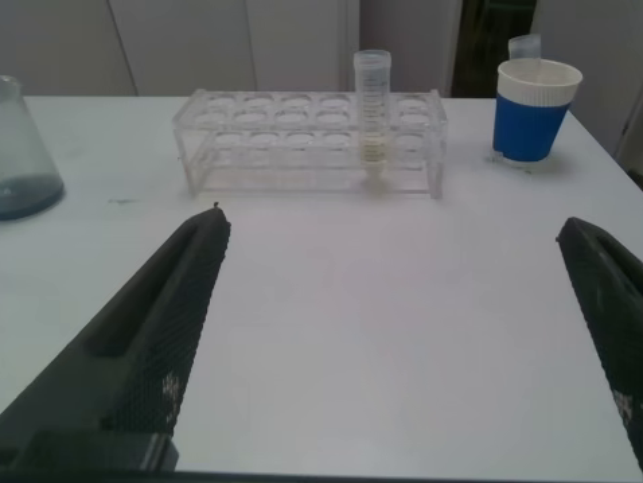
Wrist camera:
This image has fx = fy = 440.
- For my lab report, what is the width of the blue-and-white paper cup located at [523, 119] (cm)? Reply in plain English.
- It measures about 6.3 cm.
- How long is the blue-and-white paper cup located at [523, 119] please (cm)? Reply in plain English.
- It's about 10.1 cm long.
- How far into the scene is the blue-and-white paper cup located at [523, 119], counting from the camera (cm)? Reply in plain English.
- It's about 41.9 cm away.
